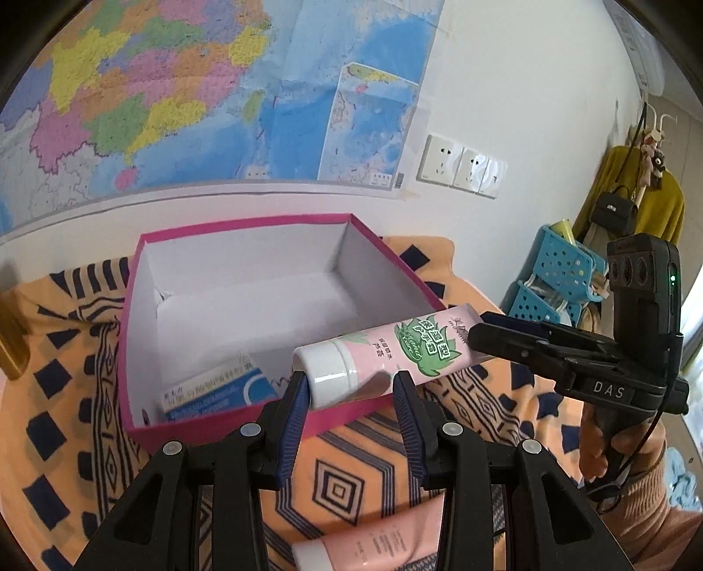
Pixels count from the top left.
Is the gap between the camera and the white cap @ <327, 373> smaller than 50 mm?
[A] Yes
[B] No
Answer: [B]
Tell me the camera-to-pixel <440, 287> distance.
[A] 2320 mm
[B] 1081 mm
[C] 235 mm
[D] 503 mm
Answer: [D]
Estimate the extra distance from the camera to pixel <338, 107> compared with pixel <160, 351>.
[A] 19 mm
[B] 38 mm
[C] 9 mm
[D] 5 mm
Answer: [B]
